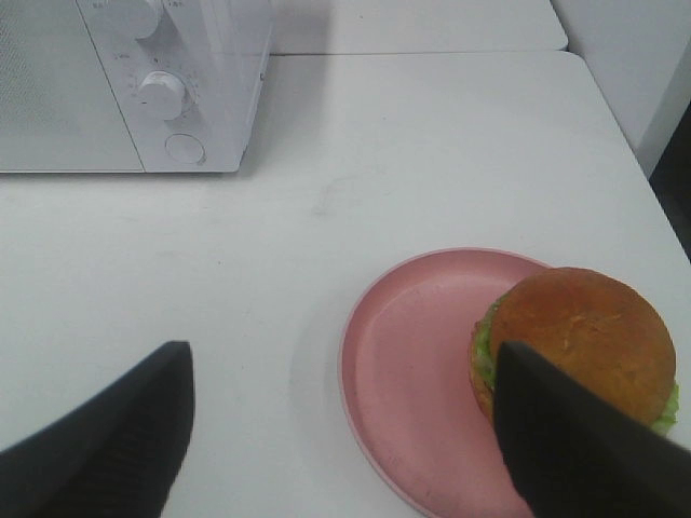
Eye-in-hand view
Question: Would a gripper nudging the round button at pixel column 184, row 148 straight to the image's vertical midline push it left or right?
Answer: Right

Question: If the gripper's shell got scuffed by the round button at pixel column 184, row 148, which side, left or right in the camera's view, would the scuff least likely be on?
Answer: Right

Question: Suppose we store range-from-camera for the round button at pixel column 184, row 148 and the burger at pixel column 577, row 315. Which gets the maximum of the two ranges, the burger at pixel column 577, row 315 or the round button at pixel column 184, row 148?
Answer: The round button

